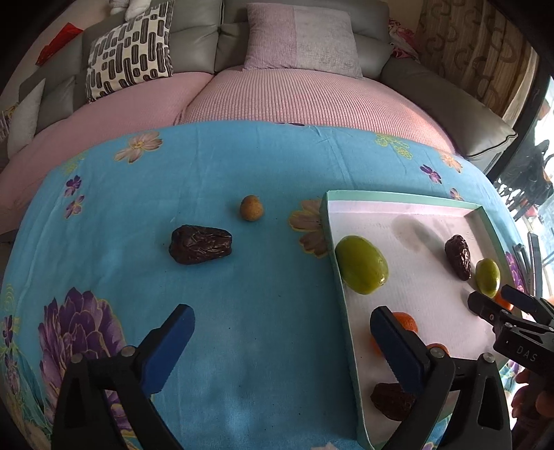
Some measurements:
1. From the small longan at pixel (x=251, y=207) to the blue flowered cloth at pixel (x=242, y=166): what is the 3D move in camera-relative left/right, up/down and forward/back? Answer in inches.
left: 0.8in; up: 2.4in; forward: 2.0in
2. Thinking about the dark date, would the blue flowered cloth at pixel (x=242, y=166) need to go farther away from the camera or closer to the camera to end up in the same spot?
closer
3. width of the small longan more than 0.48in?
yes
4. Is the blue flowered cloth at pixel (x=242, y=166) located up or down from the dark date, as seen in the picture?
up
